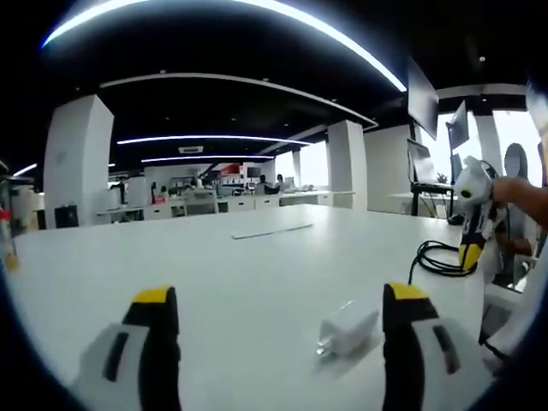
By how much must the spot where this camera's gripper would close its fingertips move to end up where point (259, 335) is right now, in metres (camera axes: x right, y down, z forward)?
(-0.016, 0.087, 0.030)

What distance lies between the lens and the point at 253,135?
5380 mm

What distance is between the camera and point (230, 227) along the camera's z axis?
0.687 metres

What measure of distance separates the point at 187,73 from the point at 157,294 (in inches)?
115.74

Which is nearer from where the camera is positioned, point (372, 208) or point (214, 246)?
point (214, 246)

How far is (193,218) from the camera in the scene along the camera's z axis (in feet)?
3.058

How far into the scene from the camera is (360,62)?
1.996 metres

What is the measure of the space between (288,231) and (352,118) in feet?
16.190

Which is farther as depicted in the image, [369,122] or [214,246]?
[369,122]

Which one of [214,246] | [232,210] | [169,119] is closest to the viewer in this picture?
[214,246]

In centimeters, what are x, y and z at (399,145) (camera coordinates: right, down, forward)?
(346.9, -169.3, 405.3)

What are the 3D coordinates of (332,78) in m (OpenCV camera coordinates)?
(1.011, -2.300, 2.579)

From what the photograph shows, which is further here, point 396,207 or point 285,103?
point 396,207

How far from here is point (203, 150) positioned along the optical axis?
18.810ft

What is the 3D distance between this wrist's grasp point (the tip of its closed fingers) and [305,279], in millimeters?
173

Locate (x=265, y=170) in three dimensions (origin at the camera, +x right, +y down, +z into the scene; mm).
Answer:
(-432, -1216, 6376)

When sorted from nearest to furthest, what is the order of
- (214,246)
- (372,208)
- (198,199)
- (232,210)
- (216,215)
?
1. (214,246)
2. (216,215)
3. (198,199)
4. (232,210)
5. (372,208)

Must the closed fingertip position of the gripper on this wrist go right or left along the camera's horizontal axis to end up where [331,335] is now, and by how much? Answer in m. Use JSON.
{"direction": "right", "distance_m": 0.048}

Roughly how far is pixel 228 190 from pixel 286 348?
6287 millimetres

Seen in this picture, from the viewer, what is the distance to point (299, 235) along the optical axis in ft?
1.796

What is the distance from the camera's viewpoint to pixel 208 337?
0.143m

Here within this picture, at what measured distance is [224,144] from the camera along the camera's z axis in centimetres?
567.1

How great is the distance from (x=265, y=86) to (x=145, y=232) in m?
3.242

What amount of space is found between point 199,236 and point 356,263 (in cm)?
48.3

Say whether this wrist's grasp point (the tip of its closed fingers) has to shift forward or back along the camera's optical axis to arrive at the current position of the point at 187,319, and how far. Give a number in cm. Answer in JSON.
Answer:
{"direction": "forward", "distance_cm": 4.4}

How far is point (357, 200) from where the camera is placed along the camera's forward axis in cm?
446.2

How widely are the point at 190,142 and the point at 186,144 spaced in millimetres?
213
